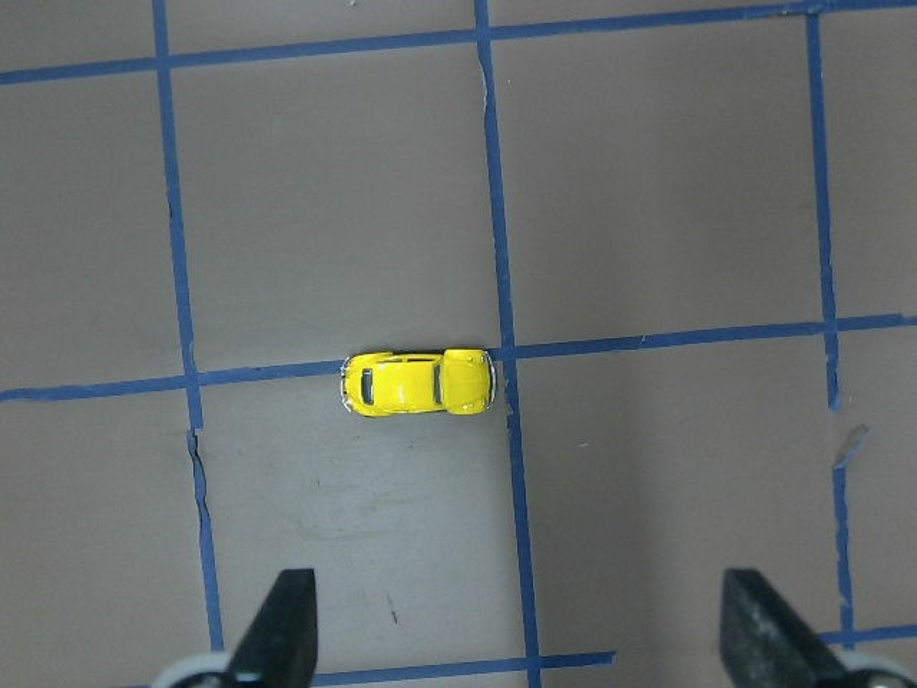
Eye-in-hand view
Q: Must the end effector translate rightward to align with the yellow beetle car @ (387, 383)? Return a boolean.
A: False
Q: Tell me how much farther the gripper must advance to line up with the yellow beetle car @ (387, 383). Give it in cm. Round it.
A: 30
